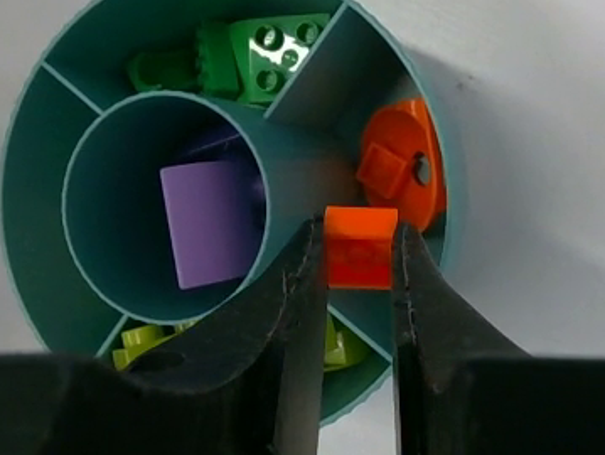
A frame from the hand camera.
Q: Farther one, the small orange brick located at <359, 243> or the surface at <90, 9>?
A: The surface at <90, 9>.
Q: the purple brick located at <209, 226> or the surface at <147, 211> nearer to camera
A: The purple brick located at <209, 226>.
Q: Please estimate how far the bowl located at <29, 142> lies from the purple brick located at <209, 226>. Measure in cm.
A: 8.9cm.
